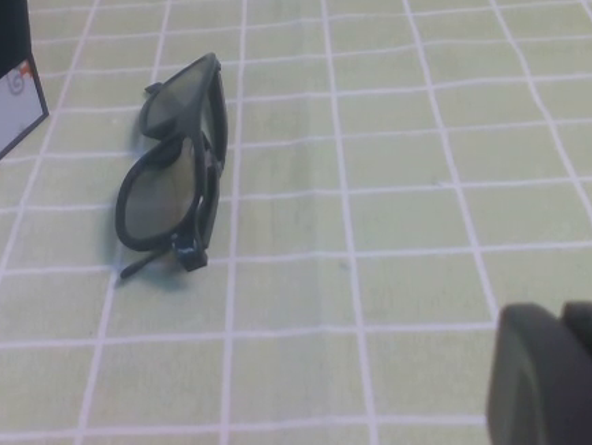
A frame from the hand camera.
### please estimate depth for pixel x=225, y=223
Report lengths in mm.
That's 356 millimetres.

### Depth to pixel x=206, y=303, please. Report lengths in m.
The camera is 0.320 metres from pixel x=206, y=303.

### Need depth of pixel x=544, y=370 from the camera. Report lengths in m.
0.097 metres, roughly.

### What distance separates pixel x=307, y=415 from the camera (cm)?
27.9 centimetres or so.

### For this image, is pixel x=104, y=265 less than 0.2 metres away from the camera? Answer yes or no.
no

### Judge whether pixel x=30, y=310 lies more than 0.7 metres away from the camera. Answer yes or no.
no

